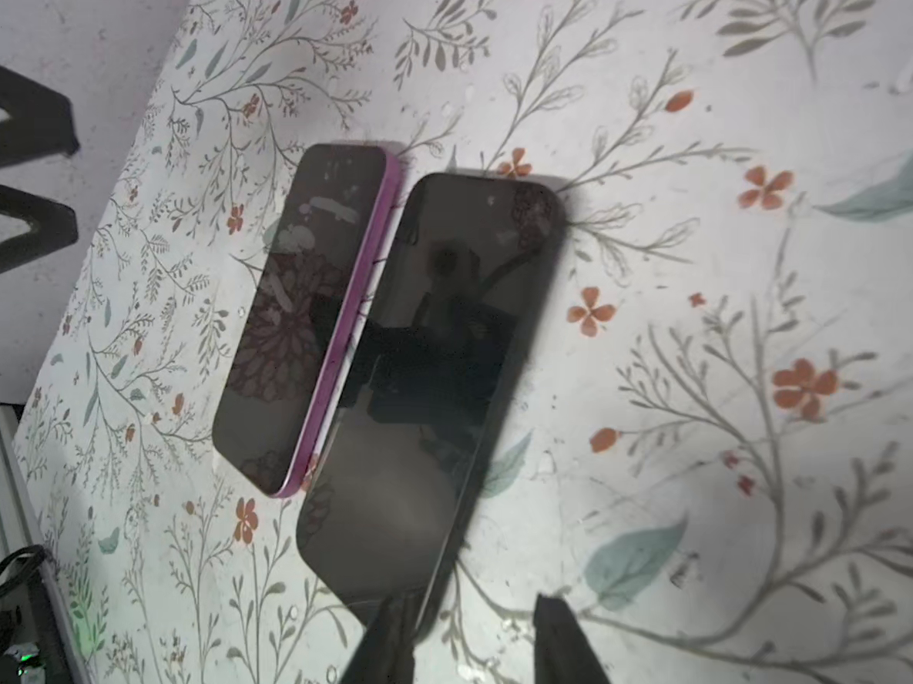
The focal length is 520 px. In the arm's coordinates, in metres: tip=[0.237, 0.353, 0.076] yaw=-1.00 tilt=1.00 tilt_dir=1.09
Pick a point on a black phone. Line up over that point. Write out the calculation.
Black phone: at (441, 363)
Going straight down, the gripper lands at: (597, 598)
Error right in the image: about -0.046 m
Error up in the image: about 0.066 m
Image right, in the arm's axes = (cos(yaw), sin(yaw)) = (cos(-1.00), sin(-1.00)) = (0.540, -0.841)
Image up, in the arm's axes = (-sin(yaw), cos(yaw)) = (0.841, 0.540)
Move = error right * image right + error up * image up = -0.046 * (0.540, -0.841) + 0.066 * (0.841, 0.540) = (0.031, 0.074) m
Goal = tip + move = (0.237, 0.353) + (0.031, 0.074) = (0.268, 0.427) m
Distance to move = sqrt(0.031^2 + 0.074^2) = 0.080 m
Already lined up (within 0.02 m)? 0.080 >= 0.02, so no
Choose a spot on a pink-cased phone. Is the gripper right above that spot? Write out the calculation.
Pink-cased phone: at (303, 315)
Going straight down, the gripper lands at: (597, 598)
Error right in the image: about -0.121 m
Error up in the image: about 0.100 m
Image right, in the arm's axes = (cos(yaw), sin(yaw)) = (cos(-1.00), sin(-1.00)) = (0.540, -0.841)
Image up, in the arm's axes = (-sin(yaw), cos(yaw)) = (0.841, 0.540)
Move = error right * image right + error up * image up = -0.121 * (0.540, -0.841) + 0.100 * (0.841, 0.540) = (0.019, 0.156) m
Goal = tip + move = (0.237, 0.353) + (0.019, 0.156) = (0.256, 0.509) m
Distance to move = sqrt(0.019^2 + 0.156^2) = 0.157 m
Lined up (within 0.02 m)? 0.157 >= 0.02, so no
